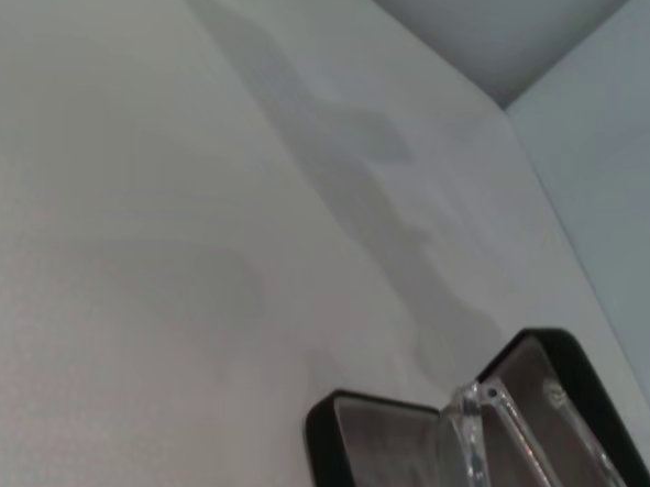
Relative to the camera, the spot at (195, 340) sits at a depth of 21 cm.
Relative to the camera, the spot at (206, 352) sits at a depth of 21 cm.
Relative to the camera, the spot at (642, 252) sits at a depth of 50 cm.
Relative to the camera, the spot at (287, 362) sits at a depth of 23 cm.
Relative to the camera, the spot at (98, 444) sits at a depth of 16 cm.
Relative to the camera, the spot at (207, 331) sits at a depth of 21 cm.
